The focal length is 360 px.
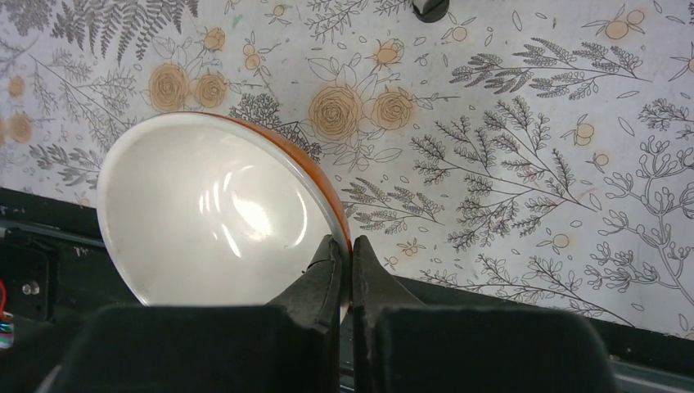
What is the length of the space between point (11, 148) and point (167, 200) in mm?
302

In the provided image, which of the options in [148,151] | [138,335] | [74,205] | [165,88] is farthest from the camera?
[74,205]

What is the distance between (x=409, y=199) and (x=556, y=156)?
0.313ft

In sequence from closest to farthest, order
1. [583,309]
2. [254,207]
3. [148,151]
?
[148,151] → [254,207] → [583,309]

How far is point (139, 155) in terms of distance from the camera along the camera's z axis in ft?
0.472

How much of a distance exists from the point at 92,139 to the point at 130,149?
23.1cm

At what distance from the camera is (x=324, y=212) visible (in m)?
0.123

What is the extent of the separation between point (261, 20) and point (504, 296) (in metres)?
0.264

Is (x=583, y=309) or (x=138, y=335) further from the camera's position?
(x=583, y=309)

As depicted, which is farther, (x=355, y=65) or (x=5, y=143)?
(x=5, y=143)

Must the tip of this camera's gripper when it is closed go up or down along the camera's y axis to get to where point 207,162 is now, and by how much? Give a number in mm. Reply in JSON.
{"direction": "up", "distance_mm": 36}

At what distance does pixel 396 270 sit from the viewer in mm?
252

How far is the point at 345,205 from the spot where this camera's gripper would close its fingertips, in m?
0.110

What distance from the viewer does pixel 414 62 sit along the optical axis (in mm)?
238

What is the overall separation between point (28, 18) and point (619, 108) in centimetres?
48.6

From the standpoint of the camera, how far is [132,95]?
301 millimetres

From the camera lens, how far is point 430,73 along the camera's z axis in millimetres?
236

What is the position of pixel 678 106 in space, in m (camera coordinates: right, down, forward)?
(0.189, -0.054, 0.202)

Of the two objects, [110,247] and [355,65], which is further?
[355,65]

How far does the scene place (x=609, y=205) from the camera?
0.214 m

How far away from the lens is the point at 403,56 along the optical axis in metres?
0.240

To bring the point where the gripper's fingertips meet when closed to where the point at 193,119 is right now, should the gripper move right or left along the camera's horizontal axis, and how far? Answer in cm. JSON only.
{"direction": "left", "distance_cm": 5.5}

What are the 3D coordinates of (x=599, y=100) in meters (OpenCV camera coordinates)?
(0.151, -0.061, 0.212)

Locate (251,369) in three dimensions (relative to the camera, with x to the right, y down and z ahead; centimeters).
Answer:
(-0.9, 1.5, 3.1)

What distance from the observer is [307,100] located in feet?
0.853

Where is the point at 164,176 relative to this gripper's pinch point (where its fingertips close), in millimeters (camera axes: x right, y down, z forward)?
(-84, -29, 11)

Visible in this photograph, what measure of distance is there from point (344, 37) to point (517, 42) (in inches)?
4.49
